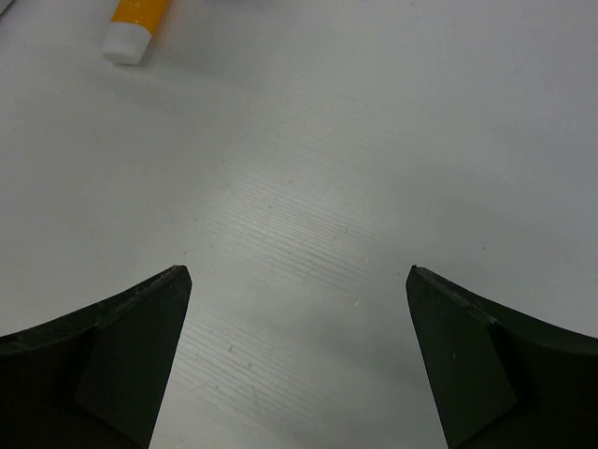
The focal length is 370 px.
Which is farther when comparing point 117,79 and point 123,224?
point 117,79

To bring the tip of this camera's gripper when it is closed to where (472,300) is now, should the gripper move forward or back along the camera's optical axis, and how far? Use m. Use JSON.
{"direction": "back", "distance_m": 0.048}

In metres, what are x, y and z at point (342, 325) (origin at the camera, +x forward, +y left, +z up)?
(0.253, -0.032, -0.071)

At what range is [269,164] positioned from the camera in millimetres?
278

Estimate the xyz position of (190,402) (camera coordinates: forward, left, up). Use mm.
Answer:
(250, 72, -123)

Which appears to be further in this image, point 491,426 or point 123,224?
point 123,224

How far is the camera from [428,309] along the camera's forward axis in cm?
12.4

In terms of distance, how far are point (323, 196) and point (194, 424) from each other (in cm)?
18.1

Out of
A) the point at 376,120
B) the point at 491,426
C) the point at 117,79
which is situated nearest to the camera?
the point at 491,426

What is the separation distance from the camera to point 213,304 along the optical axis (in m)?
0.262

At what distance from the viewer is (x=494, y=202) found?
26.2 cm

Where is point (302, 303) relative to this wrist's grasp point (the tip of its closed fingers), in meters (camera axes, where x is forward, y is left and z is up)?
(0.109, -0.005, -0.035)

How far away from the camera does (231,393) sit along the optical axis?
25.0 centimetres

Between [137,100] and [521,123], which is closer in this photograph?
[521,123]

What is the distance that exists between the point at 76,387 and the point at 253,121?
239mm

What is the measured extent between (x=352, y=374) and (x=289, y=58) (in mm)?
242

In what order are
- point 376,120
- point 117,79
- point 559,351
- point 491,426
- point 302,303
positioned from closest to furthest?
point 559,351 → point 491,426 → point 302,303 → point 376,120 → point 117,79

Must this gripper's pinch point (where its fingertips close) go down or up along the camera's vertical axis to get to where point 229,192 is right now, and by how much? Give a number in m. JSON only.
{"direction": "up", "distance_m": 0.044}

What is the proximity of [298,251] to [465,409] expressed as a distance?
176 mm

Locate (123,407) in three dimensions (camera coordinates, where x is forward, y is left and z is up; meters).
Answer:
(0.095, 0.045, -0.048)

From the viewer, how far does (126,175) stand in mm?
284

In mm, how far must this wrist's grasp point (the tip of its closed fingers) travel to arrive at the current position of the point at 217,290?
130

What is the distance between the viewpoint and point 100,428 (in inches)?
3.31

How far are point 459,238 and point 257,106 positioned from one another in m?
0.180

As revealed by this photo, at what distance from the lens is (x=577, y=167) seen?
0.263 meters

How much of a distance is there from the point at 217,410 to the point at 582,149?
31.9 centimetres

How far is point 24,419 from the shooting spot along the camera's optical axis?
6.3cm
